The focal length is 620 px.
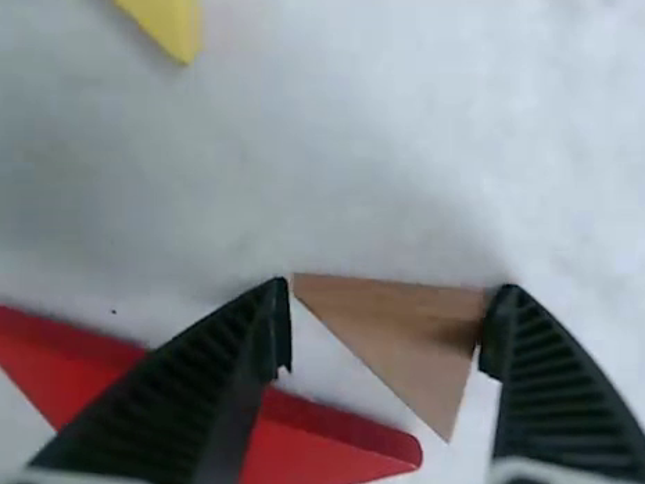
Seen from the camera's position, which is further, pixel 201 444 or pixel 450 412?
pixel 450 412

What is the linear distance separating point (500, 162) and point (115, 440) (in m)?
0.072

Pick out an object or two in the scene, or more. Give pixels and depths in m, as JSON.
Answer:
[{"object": "red triangle", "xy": [71, 359], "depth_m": 0.121}, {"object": "small brown triangle", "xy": [402, 347], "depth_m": 0.118}]

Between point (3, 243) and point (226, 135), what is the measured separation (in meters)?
0.050

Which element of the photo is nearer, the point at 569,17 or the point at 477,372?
the point at 569,17

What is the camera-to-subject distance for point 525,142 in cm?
10.1

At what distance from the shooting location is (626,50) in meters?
0.092

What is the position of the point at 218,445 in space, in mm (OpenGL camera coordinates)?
(-15, -29, -92)

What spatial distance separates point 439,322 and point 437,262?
1.1 cm

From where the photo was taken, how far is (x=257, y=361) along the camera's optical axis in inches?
4.30

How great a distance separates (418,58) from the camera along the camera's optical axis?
0.095 m

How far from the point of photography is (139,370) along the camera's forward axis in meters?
0.098

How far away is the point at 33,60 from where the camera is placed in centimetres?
9.9

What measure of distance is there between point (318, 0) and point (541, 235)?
5.5cm

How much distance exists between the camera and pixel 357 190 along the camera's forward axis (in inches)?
4.22

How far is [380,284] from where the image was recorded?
0.381ft

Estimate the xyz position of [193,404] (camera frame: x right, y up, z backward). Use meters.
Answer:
(-0.019, -0.024, -0.093)

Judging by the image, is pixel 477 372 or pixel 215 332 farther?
pixel 477 372
